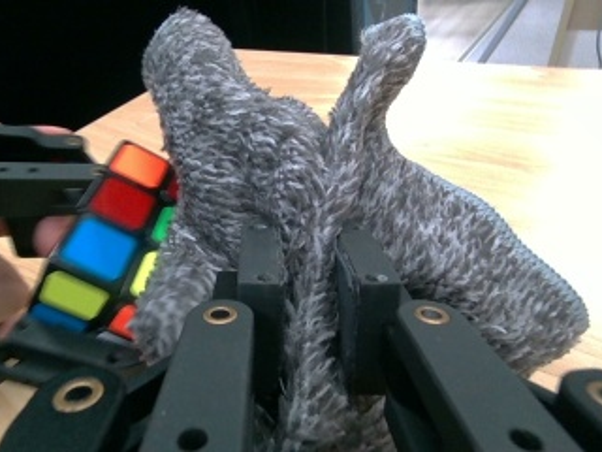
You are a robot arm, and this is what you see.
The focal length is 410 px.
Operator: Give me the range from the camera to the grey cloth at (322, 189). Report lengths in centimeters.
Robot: 9.5 centimeters
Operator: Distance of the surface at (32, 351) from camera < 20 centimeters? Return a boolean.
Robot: true
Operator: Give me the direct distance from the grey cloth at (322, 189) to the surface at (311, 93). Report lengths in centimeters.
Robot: 41.0 centimeters
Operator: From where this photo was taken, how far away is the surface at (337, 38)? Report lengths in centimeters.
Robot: 145.6 centimeters
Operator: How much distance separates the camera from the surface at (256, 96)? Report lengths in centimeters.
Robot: 11.1 centimeters
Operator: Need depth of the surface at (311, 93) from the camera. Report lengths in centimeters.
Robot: 47.8 centimeters
